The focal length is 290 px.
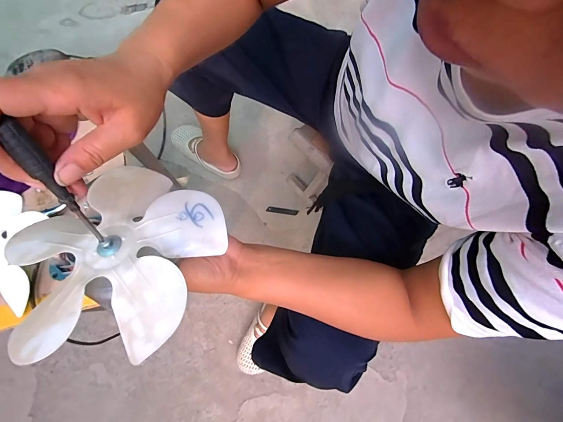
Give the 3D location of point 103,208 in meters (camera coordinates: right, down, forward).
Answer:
(-0.164, -0.002, 0.269)

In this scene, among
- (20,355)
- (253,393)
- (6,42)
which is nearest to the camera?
(20,355)

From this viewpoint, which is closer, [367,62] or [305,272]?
[367,62]

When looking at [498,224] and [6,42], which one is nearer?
[498,224]

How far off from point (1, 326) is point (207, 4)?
49.0 centimetres

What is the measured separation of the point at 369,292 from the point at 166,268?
8.26 inches

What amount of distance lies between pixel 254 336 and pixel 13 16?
57.01 inches

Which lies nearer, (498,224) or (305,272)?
(498,224)

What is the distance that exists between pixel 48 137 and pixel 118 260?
0.342ft

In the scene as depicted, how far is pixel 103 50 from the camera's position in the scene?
1112 mm

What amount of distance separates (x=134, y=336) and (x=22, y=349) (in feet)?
0.249

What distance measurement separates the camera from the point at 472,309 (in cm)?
25.3

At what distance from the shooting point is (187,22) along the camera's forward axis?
0.266 metres

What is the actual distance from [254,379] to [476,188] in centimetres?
75.5

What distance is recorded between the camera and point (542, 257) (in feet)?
0.619

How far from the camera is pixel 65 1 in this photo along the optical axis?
1089 millimetres

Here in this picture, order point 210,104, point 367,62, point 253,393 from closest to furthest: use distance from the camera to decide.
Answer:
point 367,62 < point 210,104 < point 253,393

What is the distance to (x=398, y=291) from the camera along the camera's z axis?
1.046 ft

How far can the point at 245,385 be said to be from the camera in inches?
30.73

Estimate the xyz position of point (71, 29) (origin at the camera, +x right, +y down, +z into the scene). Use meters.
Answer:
(-0.775, -0.671, 1.076)

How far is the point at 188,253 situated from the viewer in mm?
257

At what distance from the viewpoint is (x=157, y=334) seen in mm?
210

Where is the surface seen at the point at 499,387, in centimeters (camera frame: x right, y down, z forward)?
(56.6, 45.7, 75.6)
